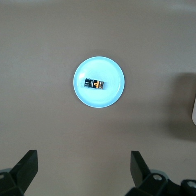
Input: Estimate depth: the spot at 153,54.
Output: 23.2 inches.
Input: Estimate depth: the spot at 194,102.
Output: 23.2 inches.
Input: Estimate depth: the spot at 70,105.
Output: 23.7 inches.
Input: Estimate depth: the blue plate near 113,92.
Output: 23.3 inches.
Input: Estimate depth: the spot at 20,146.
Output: 24.1 inches.
